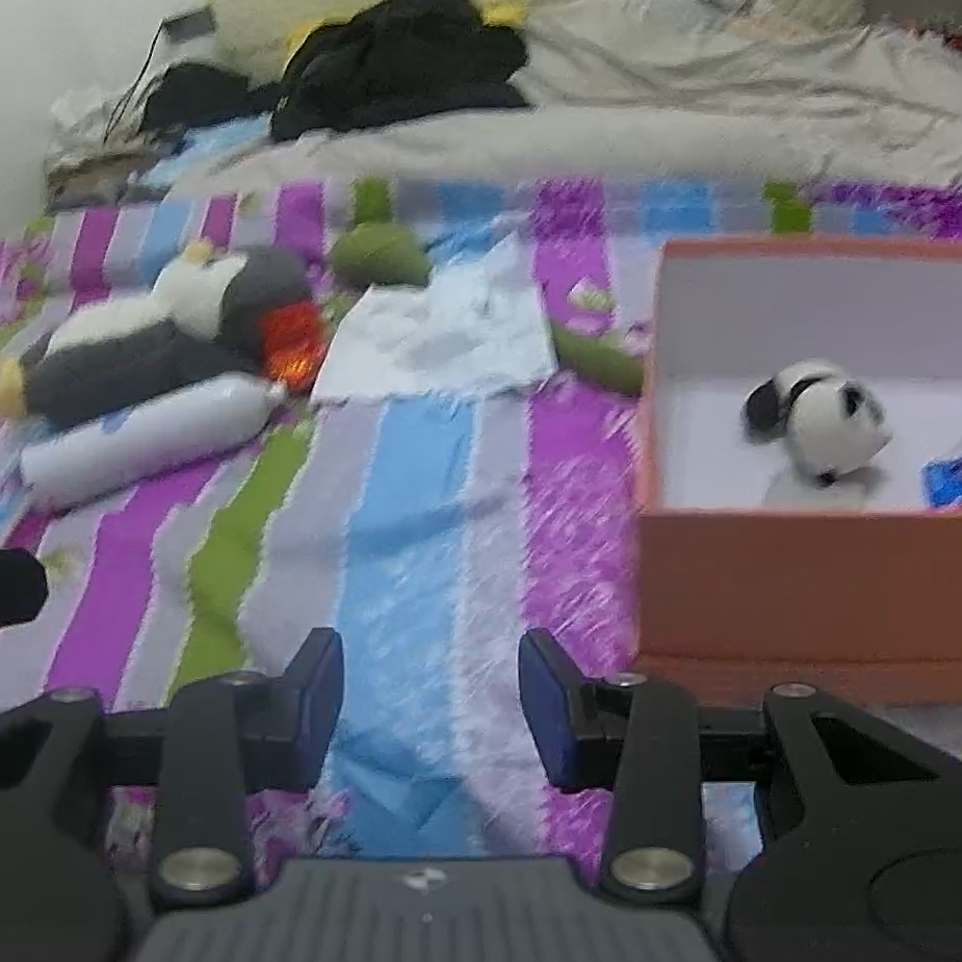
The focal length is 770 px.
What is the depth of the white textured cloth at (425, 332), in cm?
69.6
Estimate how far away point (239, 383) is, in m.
0.632
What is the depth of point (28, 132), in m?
1.740
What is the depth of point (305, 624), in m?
0.446
